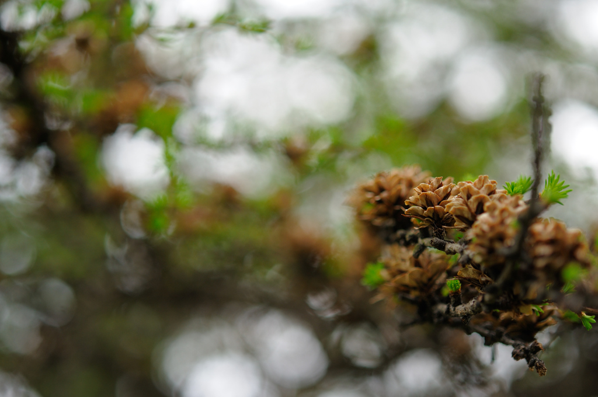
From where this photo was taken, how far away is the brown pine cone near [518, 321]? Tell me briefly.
Roughly 4.5 inches.

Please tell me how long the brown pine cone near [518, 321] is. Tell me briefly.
Best guess, 0.9 inches.

